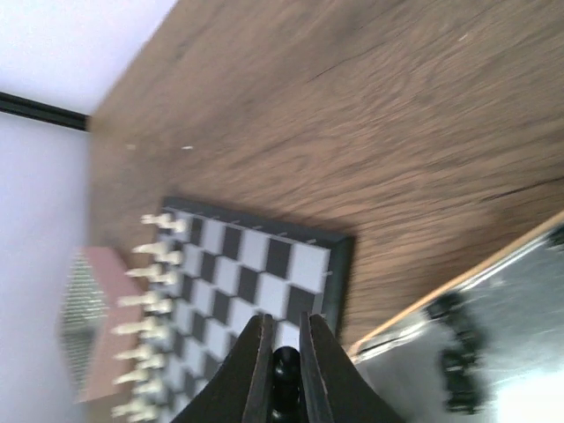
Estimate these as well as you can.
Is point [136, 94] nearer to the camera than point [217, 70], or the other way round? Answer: Point [217, 70].
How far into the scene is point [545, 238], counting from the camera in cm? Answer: ~17.2 cm.
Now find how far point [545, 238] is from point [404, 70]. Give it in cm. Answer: ~14.0 cm.
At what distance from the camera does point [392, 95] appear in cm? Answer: ~24.4 cm.
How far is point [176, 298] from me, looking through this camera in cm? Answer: ~38.8 cm.
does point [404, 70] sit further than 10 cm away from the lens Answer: Yes.
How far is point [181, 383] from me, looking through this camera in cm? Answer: ~36.7 cm.
